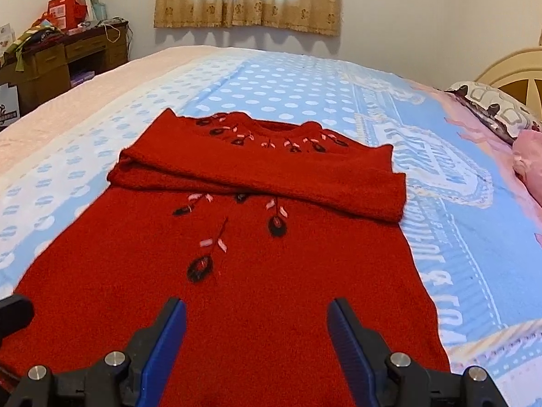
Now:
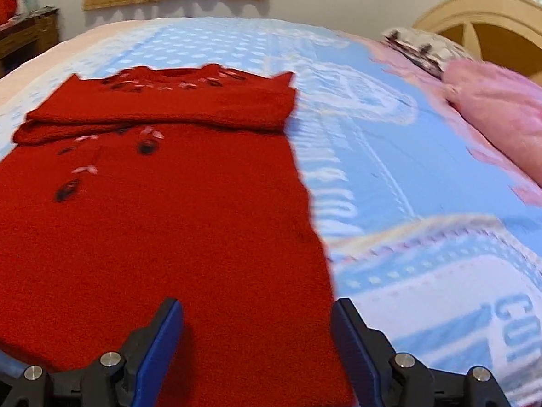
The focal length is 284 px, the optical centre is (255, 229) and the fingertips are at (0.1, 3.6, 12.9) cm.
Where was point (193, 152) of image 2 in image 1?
[324, 242]
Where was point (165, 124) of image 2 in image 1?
[287, 199]
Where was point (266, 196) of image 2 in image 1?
[399, 304]
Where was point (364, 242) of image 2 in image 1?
[468, 350]
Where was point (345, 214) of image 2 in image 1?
[455, 323]
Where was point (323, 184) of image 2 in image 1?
[437, 289]
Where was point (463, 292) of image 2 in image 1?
[525, 389]
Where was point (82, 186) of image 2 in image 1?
[216, 266]
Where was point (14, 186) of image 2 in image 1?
[124, 243]
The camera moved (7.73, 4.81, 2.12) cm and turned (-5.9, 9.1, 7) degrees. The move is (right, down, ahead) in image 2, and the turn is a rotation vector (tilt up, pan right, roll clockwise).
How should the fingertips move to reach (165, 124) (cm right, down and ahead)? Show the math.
Same point in image 1: (287, 199)
Lens distortion: too large to triangulate
Estimated depth ~ 28.2 cm
Right of the camera ~ -9.8 cm
Down from the camera ~ -11.4 cm
Offset = (right, down, depth) - fingertips = (-9.8, -11.4, 28.2) - (0.1, 3.6, 12.9) = (-9.9, -15.0, 15.3) cm
Between the fingers? no
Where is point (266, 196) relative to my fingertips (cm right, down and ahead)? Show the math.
Same point in image 1: (399, 304)
Lens distortion: too large to triangulate
Estimated depth ~ 19.4 cm
Right of the camera = (x - centre x) * depth / focal length = (266 - 255) * 19.4 / 284 = 0.8 cm
Down from the camera = (y - centre y) * depth / focal length = (196 - 229) * 19.4 / 284 = -2.3 cm
Offset = (right, down, depth) - fingertips = (0.8, -2.3, 19.4) - (0.1, 3.6, 12.9) = (0.7, -5.9, 6.5) cm
Between the fingers? no
